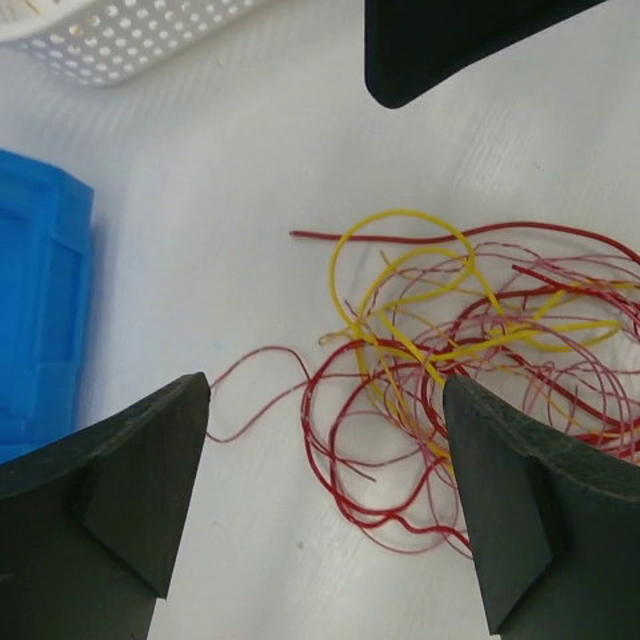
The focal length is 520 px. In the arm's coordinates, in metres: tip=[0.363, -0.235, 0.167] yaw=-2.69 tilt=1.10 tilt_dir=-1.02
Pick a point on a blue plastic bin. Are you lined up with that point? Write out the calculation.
Blue plastic bin: pixel (2, 219)
Where the gripper would land, going straight down: (389, 407)
Error right in the picture ≈ -0.252 m
Error up in the picture ≈ 0.125 m
Picture right, in the arm's axes = (cos(yaw), sin(yaw)) = (cos(-2.69), sin(-2.69)) = (-0.900, -0.436)
Picture up, in the arm's axes = (-sin(yaw), cos(yaw)) = (0.436, -0.900)
Move = error right × picture right + error up × picture up = -0.252 × (-0.900, -0.436) + 0.125 × (0.436, -0.900) = (0.281, -0.003) m
Goal = tip + move = (0.363, -0.235) + (0.281, -0.003) = (0.644, -0.238) m
Distance to move = √(0.281² + (-0.003)²) = 0.281 m
Lined up (within 0.02 m)? 0.281 ≥ 0.02, so no
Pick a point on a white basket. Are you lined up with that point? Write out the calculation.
White basket: pixel (96, 43)
Where the gripper would land, going straight down: (389, 407)
Error right in the picture ≈ -0.157 m
Error up in the picture ≈ 0.208 m
Picture right, in the arm's axes = (cos(yaw), sin(yaw)) = (cos(-2.69), sin(-2.69)) = (-0.900, -0.436)
Picture up, in the arm's axes = (-sin(yaw), cos(yaw)) = (0.436, -0.900)
Move = error right × picture right + error up × picture up = -0.157 × (-0.900, -0.436) + 0.208 × (0.436, -0.900) = (0.232, -0.119) m
Goal = tip + move = (0.363, -0.235) + (0.232, -0.119) = (0.595, -0.354) m
Distance to move = √(0.232² + (-0.119)²) = 0.261 m
Lined up (within 0.02 m)? 0.261 ≥ 0.02, so no
